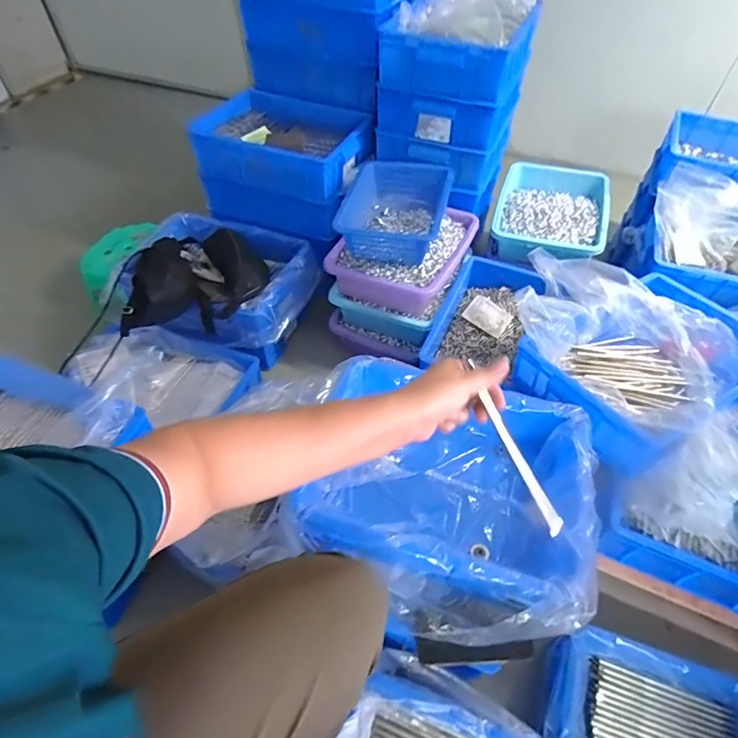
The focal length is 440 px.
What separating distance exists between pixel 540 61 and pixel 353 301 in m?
1.603

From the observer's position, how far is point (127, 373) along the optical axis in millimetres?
709

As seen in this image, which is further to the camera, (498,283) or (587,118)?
(587,118)

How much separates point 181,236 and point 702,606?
149.2 centimetres

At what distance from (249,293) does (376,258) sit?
0.309 meters

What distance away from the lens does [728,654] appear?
0.758m

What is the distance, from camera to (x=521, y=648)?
563mm

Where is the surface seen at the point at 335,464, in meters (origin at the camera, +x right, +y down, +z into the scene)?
(-0.032, 0.093, 0.416)

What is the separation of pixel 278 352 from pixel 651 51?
70.67 inches

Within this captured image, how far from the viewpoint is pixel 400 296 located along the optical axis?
1.046m

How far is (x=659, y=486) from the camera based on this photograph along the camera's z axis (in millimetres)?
685

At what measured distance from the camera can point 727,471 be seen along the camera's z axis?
0.643m

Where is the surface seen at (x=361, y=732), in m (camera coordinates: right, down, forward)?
(-0.009, 0.470, 0.527)

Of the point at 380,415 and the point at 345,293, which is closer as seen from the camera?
the point at 380,415

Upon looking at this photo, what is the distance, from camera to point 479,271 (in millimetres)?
1187

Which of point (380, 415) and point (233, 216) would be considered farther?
point (233, 216)

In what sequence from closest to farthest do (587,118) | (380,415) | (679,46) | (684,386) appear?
(380,415), (684,386), (679,46), (587,118)

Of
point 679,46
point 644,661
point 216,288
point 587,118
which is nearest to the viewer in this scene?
point 644,661

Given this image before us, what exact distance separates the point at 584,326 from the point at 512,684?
67.5 centimetres

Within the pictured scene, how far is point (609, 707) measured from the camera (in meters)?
0.673

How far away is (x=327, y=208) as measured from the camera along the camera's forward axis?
1153mm

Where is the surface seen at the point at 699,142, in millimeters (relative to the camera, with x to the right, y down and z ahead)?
(967, -656, 1304)

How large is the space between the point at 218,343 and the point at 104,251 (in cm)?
48.5
